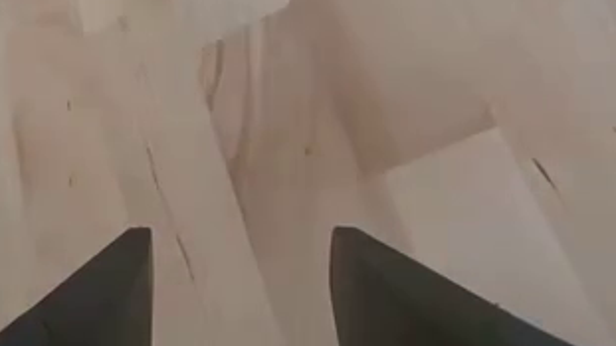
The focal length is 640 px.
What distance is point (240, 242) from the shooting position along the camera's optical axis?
23.7 cm

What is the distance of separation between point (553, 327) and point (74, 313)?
0.169 metres

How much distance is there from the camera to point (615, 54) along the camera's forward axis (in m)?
0.223

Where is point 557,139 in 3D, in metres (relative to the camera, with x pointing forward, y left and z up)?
(0.220, -0.077, 0.011)

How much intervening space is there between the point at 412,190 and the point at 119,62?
5.37 inches

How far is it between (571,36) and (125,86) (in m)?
0.168

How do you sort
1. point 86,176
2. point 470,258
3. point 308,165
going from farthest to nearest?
point 86,176 > point 308,165 > point 470,258

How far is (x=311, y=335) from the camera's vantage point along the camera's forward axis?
0.222 meters

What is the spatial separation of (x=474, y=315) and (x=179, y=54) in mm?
210

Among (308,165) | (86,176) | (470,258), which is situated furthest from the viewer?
(86,176)

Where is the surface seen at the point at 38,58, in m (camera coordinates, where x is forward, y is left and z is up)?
(0.285, 0.127, 0.054)

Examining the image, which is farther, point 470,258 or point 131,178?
point 131,178

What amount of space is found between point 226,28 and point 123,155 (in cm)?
6.8

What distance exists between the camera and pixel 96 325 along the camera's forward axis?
0.068m

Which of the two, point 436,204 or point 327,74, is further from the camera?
point 327,74

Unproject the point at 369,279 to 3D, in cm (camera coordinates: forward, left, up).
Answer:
(9.3, -0.8, -1.5)

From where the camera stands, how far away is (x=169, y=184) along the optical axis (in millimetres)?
250

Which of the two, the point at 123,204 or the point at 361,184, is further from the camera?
the point at 123,204

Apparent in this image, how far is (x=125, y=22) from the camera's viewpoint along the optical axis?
277mm

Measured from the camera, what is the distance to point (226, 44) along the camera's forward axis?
0.260 meters

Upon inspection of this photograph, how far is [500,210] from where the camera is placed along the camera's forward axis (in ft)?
0.717

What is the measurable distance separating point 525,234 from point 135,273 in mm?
158

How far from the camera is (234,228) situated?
0.239m
